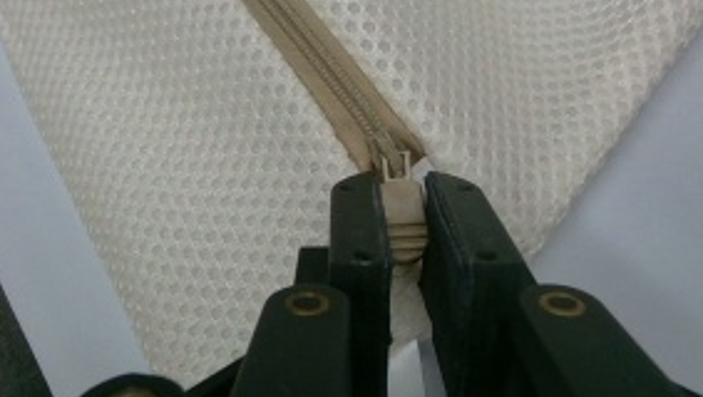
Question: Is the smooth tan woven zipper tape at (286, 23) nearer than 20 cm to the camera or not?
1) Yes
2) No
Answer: 1

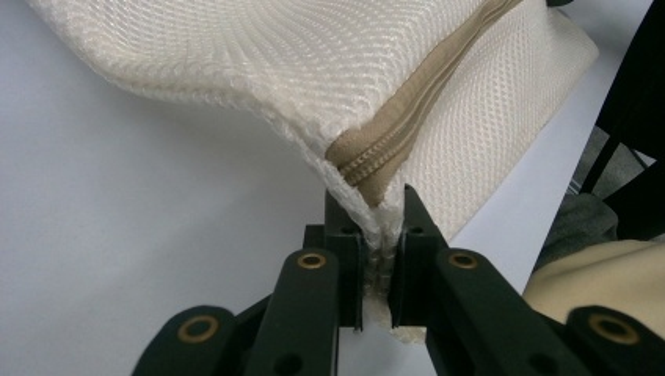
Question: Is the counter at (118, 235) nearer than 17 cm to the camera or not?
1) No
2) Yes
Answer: 2

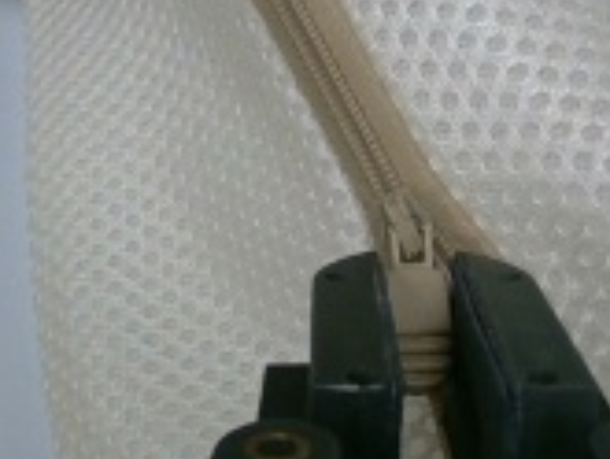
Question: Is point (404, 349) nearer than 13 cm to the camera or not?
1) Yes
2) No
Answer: 1

